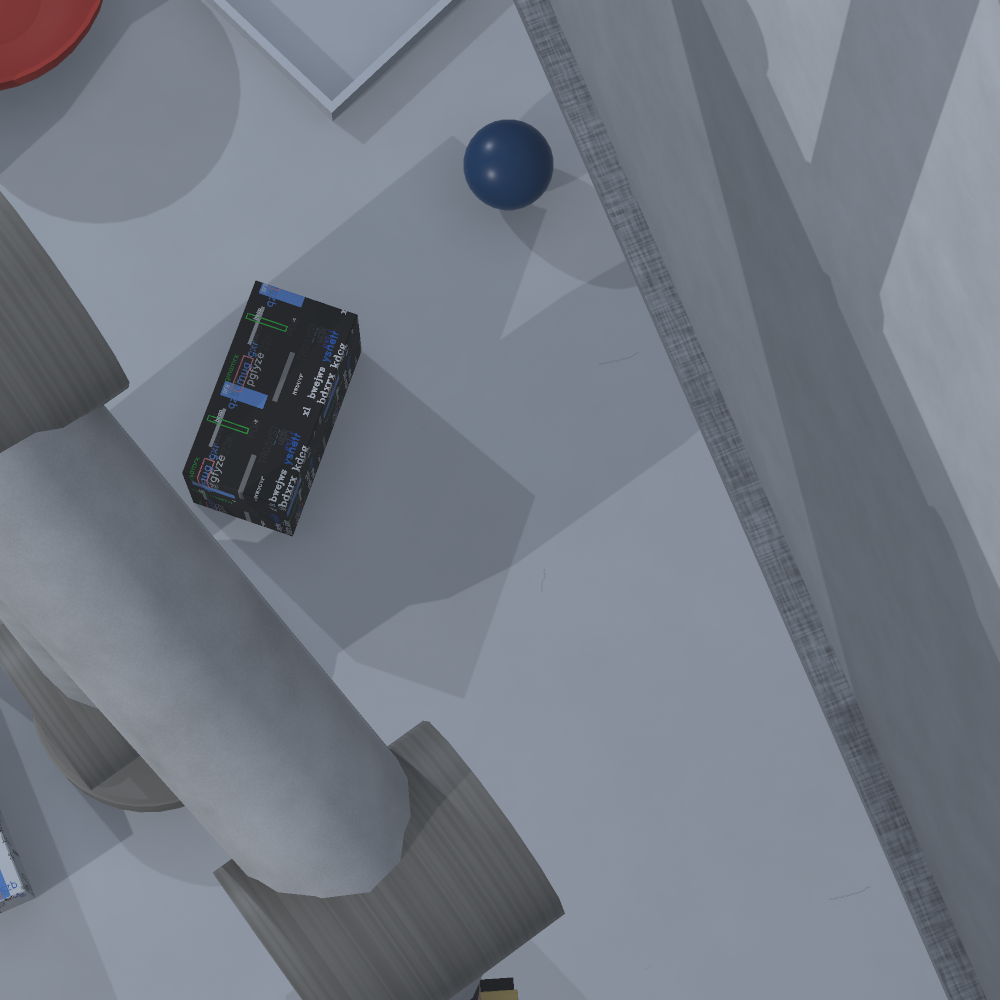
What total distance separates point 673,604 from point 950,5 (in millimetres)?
438

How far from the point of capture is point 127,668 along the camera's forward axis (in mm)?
1154

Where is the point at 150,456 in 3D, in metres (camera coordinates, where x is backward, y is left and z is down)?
(-1.809, 0.217, -0.027)

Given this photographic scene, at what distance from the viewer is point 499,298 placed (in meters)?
1.836

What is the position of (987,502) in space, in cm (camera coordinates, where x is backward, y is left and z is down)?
(-183.2, -30.7, 0.2)

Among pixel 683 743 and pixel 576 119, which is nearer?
pixel 683 743

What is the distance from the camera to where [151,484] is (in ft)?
3.773

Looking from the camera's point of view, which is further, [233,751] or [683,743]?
[683,743]

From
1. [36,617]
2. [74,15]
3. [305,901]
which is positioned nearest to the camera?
[36,617]

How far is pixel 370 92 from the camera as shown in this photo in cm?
186.6

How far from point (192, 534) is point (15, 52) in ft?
2.570

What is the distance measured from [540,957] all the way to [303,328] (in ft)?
1.321

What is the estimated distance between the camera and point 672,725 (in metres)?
1.776

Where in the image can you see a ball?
(508, 164)

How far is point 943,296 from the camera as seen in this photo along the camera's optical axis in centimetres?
175.0

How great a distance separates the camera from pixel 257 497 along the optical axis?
1.723 meters

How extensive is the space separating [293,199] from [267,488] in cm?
22.2

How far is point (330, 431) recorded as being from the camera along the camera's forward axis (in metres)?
1.808
